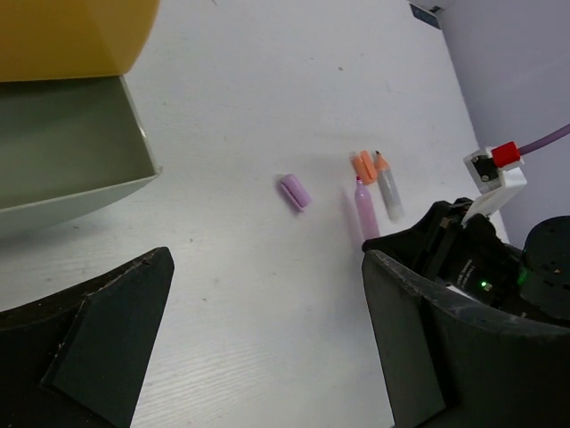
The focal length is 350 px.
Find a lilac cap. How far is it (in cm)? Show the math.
Pixel: (291, 186)
Edge pixels: (284, 176), (305, 206)
Size in the image = √((305 − 284)² + (206 − 176)²) = 37 px
True size ≈ 4.1 cm
Depth = focal length × true size / size in the image = 350 × 4.1 / 37 = 38.8 cm
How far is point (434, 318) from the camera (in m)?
0.081
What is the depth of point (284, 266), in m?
0.377
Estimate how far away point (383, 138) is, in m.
0.541
